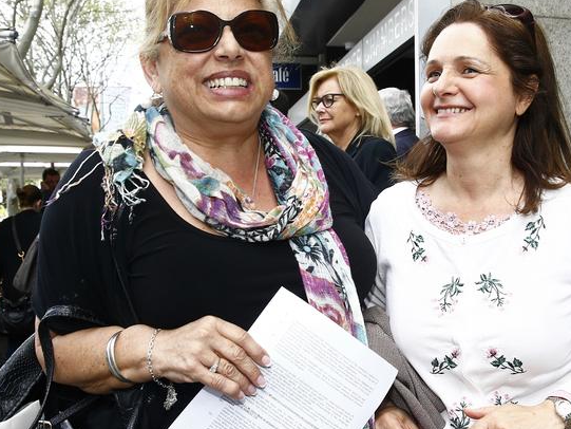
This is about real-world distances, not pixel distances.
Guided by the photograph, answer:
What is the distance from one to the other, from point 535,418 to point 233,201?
905 millimetres

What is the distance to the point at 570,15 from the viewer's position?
4383 millimetres

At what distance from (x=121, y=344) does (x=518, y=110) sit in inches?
50.1

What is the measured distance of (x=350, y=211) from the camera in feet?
6.95

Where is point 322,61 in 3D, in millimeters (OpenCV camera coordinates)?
(693, -2859, 12955)

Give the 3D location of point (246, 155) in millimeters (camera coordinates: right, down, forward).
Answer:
(-112, -168, 1983)

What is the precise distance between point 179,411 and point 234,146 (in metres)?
0.72

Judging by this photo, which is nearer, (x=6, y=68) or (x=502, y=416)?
(x=502, y=416)

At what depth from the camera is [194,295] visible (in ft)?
5.52

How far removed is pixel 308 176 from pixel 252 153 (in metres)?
0.19

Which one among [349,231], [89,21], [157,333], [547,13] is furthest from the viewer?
[89,21]

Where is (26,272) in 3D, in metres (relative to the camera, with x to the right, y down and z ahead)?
(-1.90, 0.42, 5.11)

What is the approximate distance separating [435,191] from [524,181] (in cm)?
27

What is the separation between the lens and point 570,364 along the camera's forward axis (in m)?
1.80

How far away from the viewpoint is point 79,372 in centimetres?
170

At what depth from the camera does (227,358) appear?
1.54 meters

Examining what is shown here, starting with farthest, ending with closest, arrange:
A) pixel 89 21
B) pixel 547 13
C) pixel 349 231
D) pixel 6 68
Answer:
pixel 89 21 → pixel 6 68 → pixel 547 13 → pixel 349 231

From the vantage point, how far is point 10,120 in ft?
34.3

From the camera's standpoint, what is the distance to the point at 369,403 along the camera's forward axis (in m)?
1.70

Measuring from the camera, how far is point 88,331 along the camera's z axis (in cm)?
171

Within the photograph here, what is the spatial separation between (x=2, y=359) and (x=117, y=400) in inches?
263

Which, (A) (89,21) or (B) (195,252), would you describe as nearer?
(B) (195,252)
